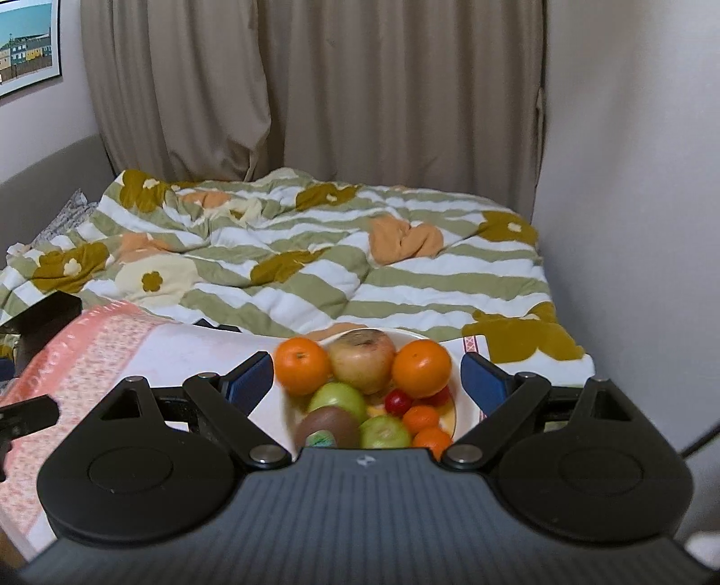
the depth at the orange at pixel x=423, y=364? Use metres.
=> Approximately 0.306 m.
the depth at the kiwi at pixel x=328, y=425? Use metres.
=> Approximately 0.245 m.
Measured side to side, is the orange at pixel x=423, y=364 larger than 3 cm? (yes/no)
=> Yes.
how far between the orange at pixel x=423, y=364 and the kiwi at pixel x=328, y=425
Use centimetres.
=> Approximately 10.9 cm.
